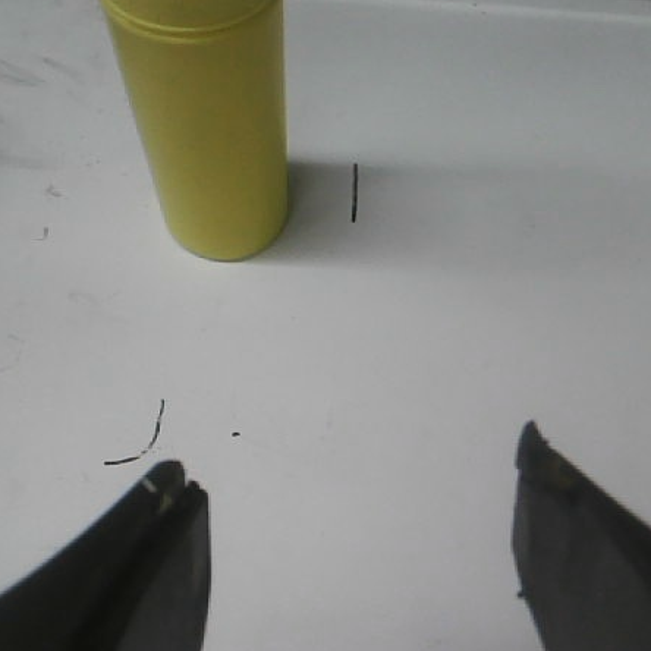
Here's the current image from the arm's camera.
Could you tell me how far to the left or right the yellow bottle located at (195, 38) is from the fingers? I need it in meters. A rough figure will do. left by 0.05 meters
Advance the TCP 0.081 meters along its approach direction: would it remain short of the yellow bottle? yep
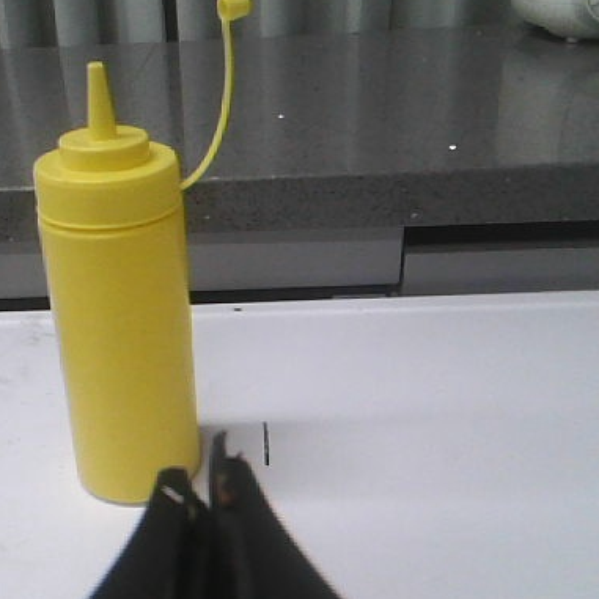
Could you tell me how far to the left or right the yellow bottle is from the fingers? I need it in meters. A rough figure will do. left by 0.04 meters
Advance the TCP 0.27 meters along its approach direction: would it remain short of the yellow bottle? nope
